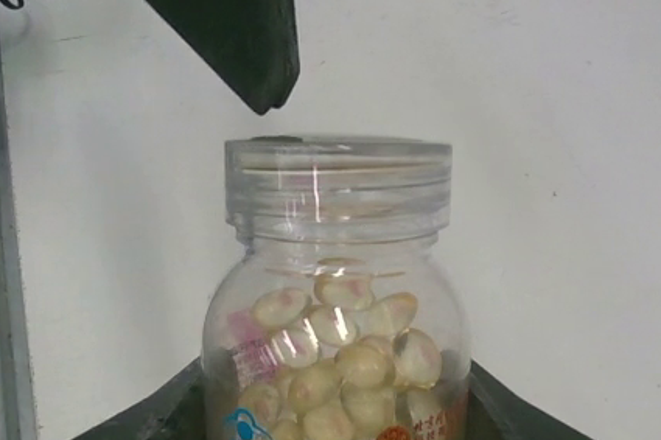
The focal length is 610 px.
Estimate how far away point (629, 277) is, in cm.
46.0
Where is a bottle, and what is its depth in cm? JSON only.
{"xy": [335, 336], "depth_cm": 9.1}
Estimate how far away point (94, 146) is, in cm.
48.3
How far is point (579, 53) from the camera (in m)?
0.58
